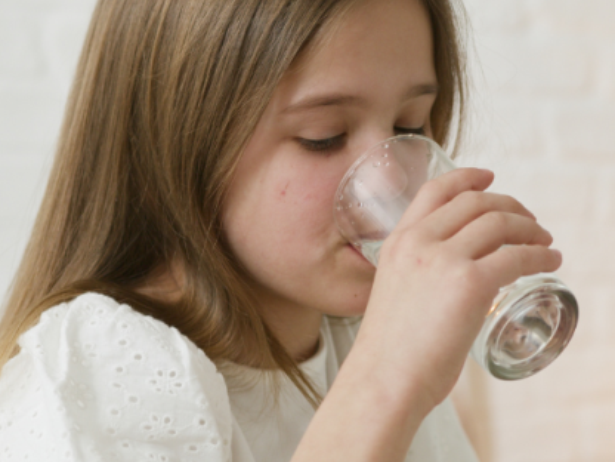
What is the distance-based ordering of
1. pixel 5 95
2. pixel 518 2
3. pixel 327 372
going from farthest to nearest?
pixel 518 2 → pixel 5 95 → pixel 327 372

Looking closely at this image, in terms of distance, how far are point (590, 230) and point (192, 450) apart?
112cm

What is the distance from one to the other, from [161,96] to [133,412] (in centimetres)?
25

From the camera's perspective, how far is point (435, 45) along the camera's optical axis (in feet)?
2.61

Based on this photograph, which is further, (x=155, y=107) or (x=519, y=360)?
(x=155, y=107)

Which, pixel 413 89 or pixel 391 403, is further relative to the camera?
pixel 413 89

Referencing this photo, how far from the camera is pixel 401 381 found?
521mm

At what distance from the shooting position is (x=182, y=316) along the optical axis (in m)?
0.68

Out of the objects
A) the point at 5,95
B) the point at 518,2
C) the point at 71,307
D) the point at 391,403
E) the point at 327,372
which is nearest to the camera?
the point at 391,403

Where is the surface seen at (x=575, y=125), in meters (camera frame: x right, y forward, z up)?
(0.43, 1.54, 0.17)

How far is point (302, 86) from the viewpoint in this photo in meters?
0.66

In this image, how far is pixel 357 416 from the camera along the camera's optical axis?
52 cm

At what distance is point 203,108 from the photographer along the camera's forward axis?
2.23 ft

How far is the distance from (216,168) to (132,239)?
0.34 feet

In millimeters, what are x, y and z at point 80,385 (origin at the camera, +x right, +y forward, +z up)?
(-135, 571, -92)

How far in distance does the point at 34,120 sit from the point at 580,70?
0.85m

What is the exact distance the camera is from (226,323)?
69 centimetres

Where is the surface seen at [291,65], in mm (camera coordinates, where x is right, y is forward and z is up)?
(-11, 661, 114)

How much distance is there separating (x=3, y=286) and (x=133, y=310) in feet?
2.12

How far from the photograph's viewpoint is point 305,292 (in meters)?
0.68

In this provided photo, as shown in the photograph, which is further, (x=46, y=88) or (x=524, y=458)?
(x=524, y=458)

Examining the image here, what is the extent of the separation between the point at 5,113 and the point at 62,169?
55cm

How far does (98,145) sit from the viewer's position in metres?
0.75
